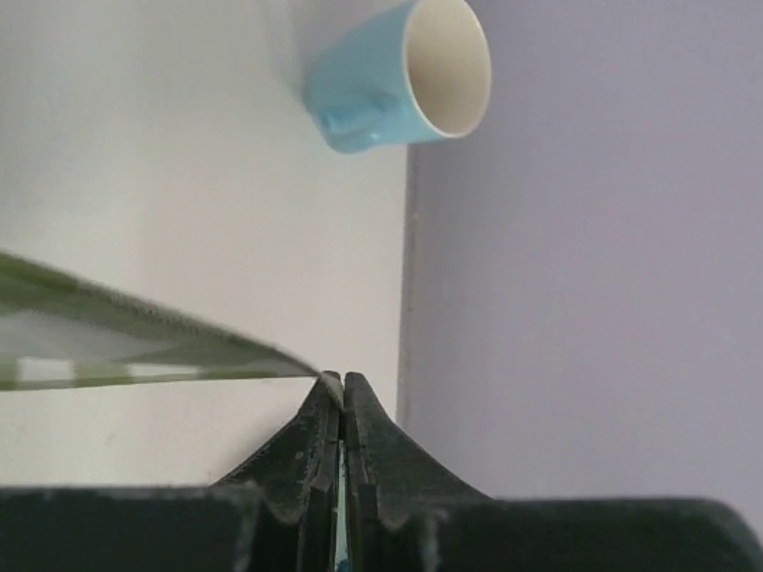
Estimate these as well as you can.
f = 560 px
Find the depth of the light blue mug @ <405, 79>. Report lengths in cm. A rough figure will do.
30 cm

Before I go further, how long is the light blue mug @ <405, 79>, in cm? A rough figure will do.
12 cm

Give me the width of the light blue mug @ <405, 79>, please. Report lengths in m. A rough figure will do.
0.08 m

